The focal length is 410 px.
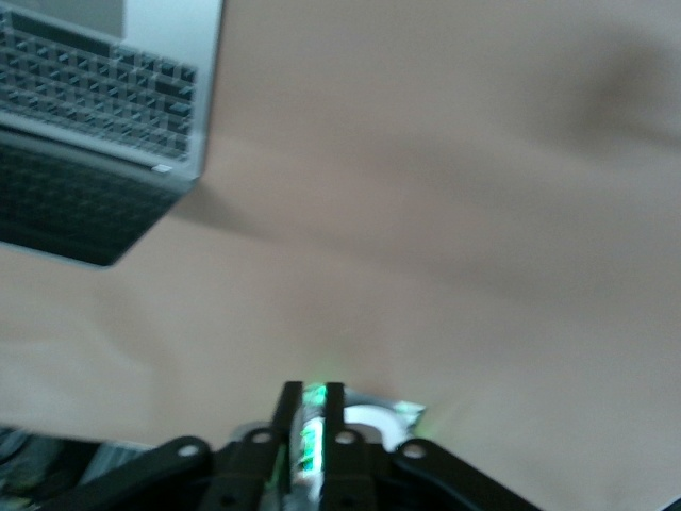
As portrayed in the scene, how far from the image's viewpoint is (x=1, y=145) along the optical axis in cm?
43.9

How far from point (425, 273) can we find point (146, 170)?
1.178ft

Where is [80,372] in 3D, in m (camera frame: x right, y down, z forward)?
(-0.416, 0.182, 0.646)

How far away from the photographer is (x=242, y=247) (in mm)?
524

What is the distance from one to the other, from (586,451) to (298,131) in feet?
2.450

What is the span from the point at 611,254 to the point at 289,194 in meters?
0.414

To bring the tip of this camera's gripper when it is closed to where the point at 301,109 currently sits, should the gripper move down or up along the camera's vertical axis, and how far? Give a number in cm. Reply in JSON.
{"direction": "up", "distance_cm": 21.6}

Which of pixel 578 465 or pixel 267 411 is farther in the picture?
pixel 578 465

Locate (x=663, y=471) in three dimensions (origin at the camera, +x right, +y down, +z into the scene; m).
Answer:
(0.594, 0.397, 0.759)

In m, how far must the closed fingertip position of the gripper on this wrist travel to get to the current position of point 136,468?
0.075

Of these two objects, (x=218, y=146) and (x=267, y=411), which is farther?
(x=267, y=411)

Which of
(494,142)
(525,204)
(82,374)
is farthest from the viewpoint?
(82,374)

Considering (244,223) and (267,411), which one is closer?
(244,223)

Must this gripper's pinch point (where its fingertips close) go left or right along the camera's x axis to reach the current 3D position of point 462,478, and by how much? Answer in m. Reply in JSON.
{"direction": "right", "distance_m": 0.039}

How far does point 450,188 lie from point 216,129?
0.272m

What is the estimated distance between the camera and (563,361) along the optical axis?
61.9 centimetres

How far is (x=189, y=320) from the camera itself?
0.588 meters

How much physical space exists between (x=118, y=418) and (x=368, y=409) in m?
0.433

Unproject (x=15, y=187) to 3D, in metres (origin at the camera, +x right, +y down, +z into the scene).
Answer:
(-0.283, -0.060, 0.352)

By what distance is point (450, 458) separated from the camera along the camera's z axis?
10.8 cm

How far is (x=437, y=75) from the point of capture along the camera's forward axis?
41.6cm

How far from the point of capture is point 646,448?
0.726 meters

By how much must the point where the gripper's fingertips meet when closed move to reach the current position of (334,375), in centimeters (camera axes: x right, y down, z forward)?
(-0.2, 12.4, 47.8)

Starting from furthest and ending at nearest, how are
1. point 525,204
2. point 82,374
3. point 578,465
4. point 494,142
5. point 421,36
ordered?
point 578,465 > point 82,374 > point 525,204 > point 494,142 > point 421,36

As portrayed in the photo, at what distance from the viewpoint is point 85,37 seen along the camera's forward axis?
15.52 inches

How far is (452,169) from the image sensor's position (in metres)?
0.468

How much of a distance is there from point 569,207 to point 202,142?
0.432m
